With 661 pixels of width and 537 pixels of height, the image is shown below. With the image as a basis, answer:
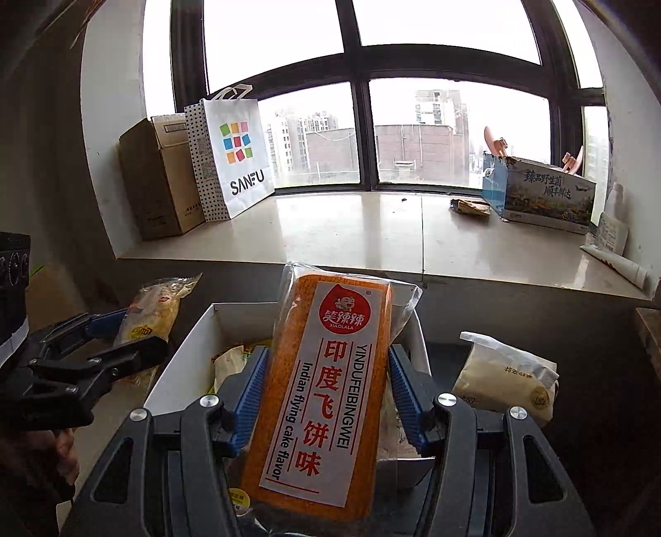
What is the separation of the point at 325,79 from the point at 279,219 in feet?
1.785

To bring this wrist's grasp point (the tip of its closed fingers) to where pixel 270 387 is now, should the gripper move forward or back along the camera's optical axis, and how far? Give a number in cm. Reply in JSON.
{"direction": "back", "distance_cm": 2.5}

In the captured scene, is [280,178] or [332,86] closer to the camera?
[332,86]

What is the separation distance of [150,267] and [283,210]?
0.423 meters

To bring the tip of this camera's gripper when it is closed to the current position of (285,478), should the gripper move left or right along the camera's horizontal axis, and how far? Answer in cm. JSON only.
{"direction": "left", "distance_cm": 1.7}

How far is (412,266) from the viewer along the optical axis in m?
0.367

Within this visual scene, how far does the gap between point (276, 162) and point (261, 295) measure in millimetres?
689

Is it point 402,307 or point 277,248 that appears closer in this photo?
point 402,307

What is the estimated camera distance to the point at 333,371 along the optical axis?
107mm

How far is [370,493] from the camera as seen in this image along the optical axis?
3.00 inches

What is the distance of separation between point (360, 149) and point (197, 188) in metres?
0.559

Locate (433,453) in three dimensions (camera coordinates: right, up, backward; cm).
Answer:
(3.6, -5.7, -6.6)

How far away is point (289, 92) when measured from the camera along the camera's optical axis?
2.412 ft

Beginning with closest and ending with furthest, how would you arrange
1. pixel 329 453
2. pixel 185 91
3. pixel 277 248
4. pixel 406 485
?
pixel 329 453
pixel 406 485
pixel 277 248
pixel 185 91

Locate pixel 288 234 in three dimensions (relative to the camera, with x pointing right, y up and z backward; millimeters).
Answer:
(-81, 112, -541)

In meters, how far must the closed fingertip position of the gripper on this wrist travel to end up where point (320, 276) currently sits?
0.043

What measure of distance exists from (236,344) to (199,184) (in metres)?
0.576

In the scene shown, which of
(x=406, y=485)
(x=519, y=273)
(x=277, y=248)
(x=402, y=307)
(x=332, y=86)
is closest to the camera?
(x=402, y=307)

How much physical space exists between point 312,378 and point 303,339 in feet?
0.065

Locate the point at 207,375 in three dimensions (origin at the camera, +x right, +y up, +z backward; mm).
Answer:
(-172, -131, -325)

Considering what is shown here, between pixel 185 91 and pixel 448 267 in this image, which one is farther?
pixel 185 91

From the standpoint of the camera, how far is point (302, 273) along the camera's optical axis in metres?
0.144

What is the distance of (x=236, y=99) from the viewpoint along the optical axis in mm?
653

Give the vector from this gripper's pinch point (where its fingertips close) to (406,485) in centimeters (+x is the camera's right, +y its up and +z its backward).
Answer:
(8.3, -17.3, -6.7)

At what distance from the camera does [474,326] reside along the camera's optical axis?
1.164ft

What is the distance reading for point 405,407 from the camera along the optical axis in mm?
85

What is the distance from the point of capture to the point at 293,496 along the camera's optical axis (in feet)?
0.248
